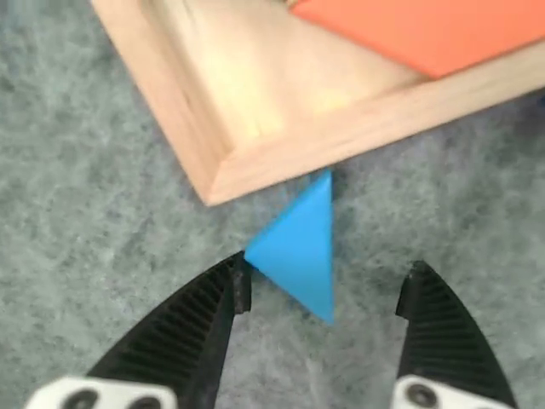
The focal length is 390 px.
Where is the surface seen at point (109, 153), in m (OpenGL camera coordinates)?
(-0.046, 0.013, -0.112)

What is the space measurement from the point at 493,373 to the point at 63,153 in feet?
0.395

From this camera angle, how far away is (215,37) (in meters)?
0.097

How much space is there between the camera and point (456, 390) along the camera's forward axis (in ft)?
0.242

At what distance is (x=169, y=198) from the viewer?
4.65 inches

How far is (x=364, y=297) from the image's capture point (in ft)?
0.446

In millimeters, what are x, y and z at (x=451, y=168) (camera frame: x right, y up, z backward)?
(55, 9, -115)

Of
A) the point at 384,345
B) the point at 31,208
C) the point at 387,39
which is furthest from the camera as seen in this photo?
the point at 384,345

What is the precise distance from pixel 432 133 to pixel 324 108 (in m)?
0.033

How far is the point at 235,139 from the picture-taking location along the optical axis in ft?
0.358

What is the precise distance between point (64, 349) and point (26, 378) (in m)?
0.025

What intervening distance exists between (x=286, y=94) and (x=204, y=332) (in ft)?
0.210

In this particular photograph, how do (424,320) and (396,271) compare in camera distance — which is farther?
(396,271)

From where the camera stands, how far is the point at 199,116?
0.337 feet

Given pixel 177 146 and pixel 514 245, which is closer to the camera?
pixel 177 146

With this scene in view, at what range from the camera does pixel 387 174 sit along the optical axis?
116mm

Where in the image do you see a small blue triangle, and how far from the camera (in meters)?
[298, 247], 0.115 meters

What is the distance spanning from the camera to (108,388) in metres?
0.073
